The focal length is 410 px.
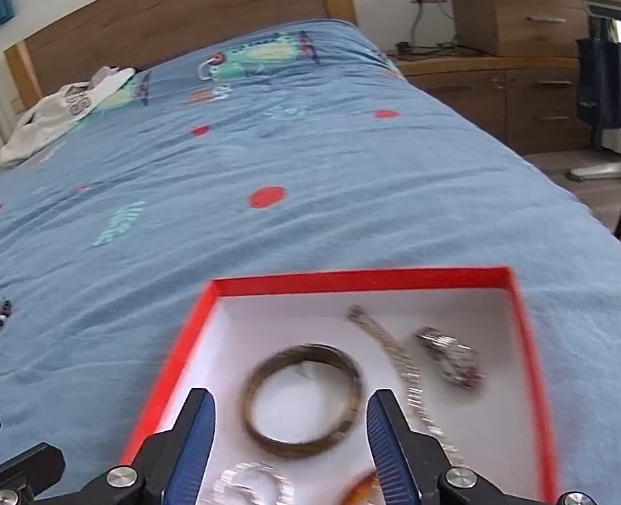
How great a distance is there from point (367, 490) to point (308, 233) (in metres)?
0.238

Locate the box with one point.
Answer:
[175, 392]

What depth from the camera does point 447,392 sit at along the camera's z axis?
0.212 metres

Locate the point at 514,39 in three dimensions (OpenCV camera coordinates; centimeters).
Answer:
(76.8, -81.8, 125.9)

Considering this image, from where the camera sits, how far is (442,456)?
8.1cm

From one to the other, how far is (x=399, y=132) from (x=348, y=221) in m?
0.259

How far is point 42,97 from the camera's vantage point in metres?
1.531

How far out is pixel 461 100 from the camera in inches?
54.93

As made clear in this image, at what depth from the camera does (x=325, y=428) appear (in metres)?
0.211

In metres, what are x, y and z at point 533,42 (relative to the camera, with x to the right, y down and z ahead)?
(0.857, -0.827, 1.259)

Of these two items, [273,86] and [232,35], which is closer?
[273,86]

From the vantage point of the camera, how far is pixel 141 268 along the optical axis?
0.383 metres

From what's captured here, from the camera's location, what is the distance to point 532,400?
0.168 metres

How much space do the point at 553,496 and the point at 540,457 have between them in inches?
0.99

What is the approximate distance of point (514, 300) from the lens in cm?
21.1

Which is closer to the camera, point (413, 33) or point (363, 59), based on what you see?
point (363, 59)

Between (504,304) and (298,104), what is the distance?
25.42 inches

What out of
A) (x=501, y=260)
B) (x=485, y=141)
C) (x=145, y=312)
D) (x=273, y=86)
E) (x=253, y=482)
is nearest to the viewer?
(x=253, y=482)
